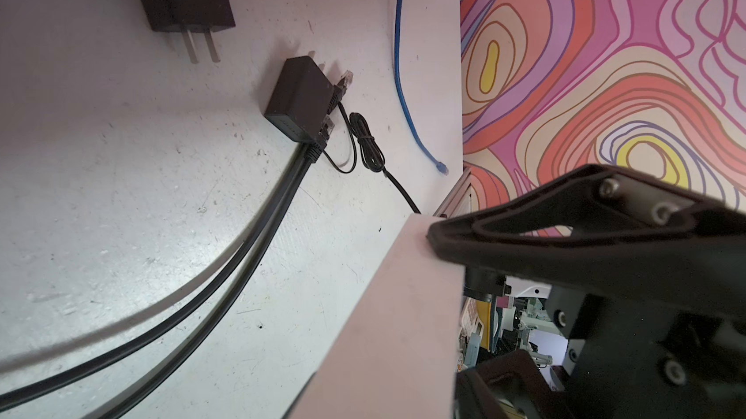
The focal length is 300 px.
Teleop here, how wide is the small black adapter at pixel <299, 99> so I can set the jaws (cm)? Maybe 4.3 centimetres.
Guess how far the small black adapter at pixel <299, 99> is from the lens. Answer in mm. The depth is 217 millimetres.
